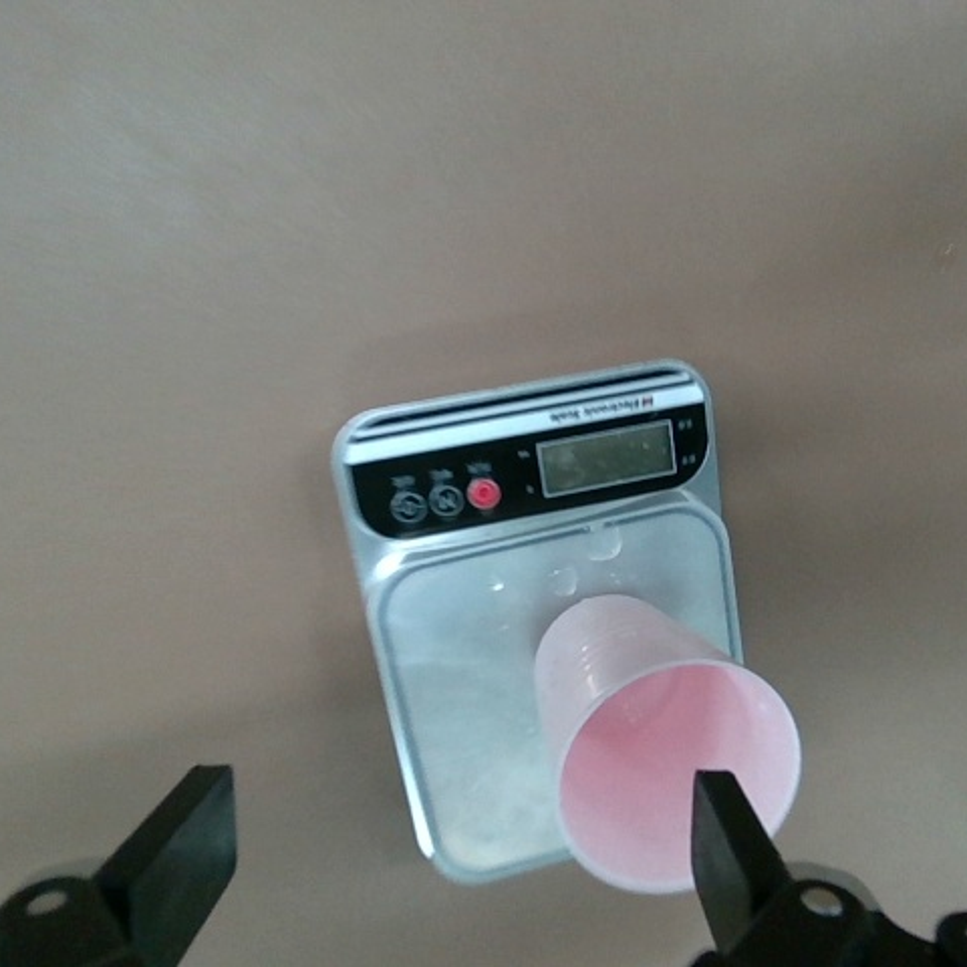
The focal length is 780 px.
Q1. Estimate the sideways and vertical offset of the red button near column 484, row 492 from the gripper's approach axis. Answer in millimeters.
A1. left by 2 millimeters, up by 50 millimeters

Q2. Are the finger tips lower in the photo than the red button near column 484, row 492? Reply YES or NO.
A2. YES

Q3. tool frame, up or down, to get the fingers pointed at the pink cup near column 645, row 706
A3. down

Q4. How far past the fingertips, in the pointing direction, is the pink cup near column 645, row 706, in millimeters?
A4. 143 millimeters

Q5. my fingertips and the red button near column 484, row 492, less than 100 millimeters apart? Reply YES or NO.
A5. NO

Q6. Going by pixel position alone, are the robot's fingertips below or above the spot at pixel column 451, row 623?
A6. below

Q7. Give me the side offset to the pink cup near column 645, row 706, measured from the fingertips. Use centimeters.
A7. right by 6.1 centimeters

